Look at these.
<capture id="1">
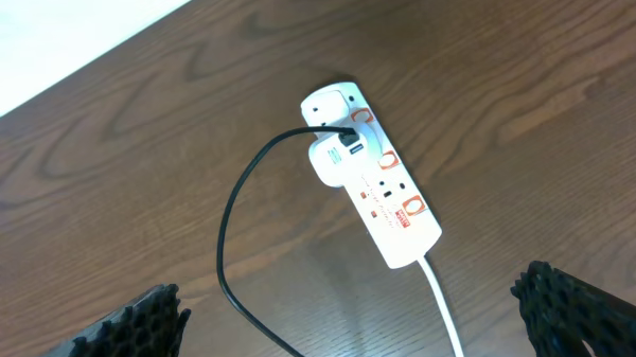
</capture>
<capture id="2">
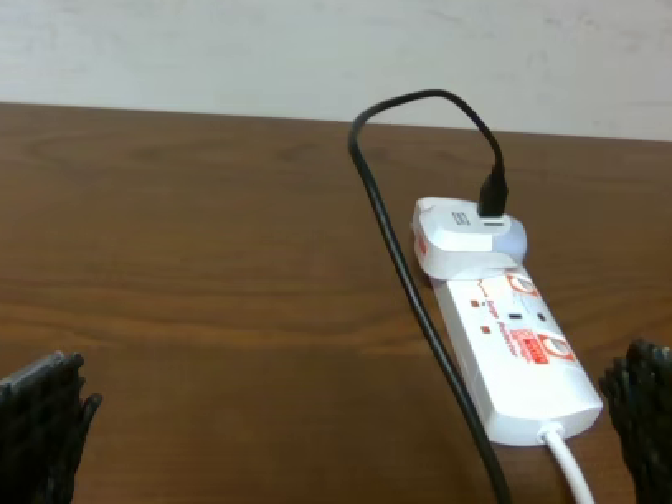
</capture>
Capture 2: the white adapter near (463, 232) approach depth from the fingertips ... 24 cm
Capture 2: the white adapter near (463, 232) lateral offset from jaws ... right: 8 cm
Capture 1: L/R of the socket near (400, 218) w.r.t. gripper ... right
